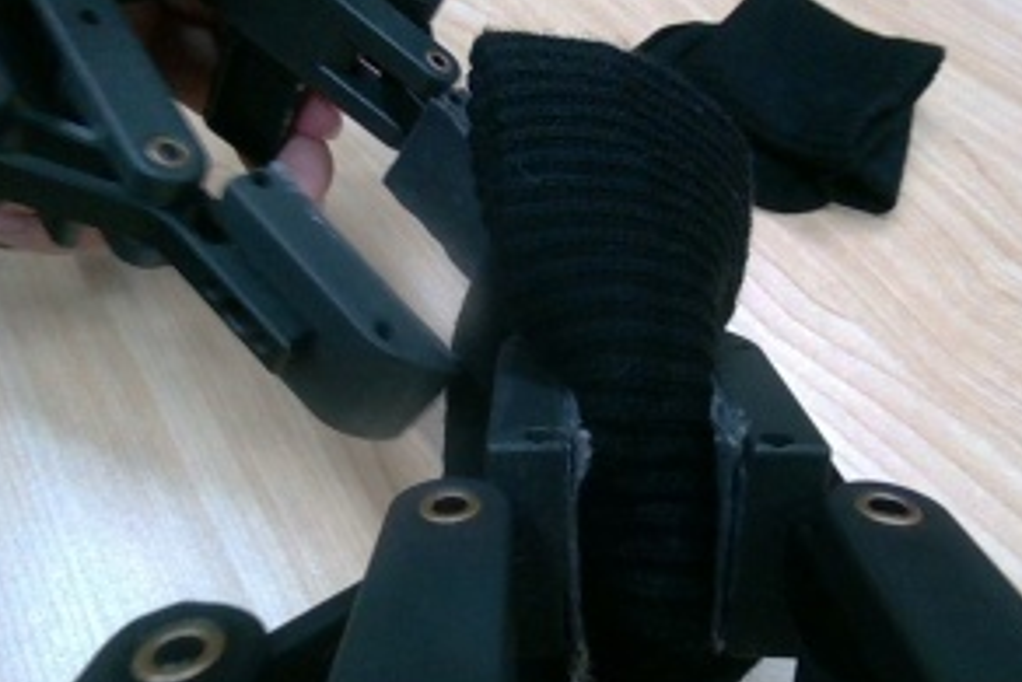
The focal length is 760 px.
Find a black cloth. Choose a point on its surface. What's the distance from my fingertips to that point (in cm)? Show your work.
Where the fingertips would meet: at (607, 414), depth ≈ 11.2 cm
Black cloth: at (820, 85), depth ≈ 24.7 cm
Ahead = object depth − fingertip depth = 24.7 − 11.2 = 13.5 cm
Right of the fingertips ≈ 8.1 cm
Down from the fingertips ≈ -9.8 cm
Total distance = √(ahead² + right² + down²) = √(13.5² + 8.1² + (-9.8)²) = 18.5 cm
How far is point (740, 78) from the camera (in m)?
0.249
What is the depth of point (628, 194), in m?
0.083
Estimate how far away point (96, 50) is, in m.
0.121
